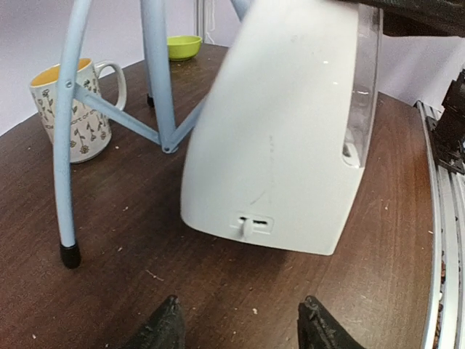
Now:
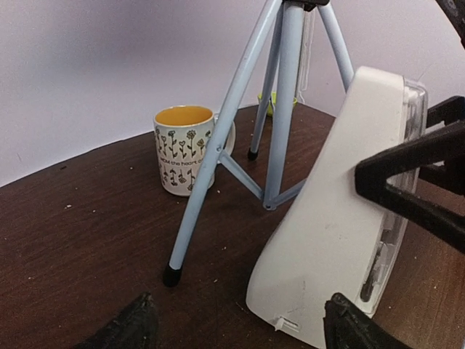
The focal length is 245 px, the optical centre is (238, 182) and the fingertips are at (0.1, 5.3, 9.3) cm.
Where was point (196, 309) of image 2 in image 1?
[104, 288]
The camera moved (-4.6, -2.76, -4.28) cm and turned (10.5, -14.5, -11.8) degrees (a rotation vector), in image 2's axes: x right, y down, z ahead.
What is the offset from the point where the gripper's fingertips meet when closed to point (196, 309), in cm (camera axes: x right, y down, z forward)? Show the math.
In image 1: (104, 288)
Lens distortion: too large to triangulate
Estimated depth ~ 22.5 cm
Right of the camera ~ -4.3 cm
Down from the camera ~ 13.0 cm
Offset = (right, down, depth) - fingertips = (-4.3, 13.0, 22.5) - (0.1, 5.3, 9.3) = (-4.4, 7.7, 13.2) cm
Would the fingertips close on that exact spot? no
